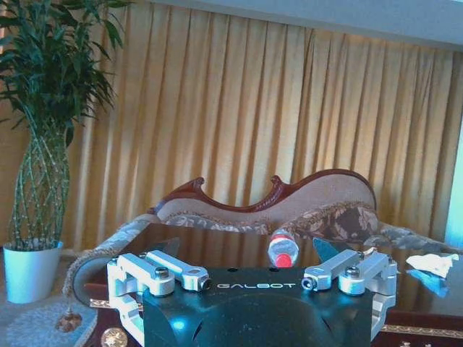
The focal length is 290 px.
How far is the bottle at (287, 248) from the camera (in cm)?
71.1
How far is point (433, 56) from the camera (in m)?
2.763
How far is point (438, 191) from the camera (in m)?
2.799
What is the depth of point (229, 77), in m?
2.592
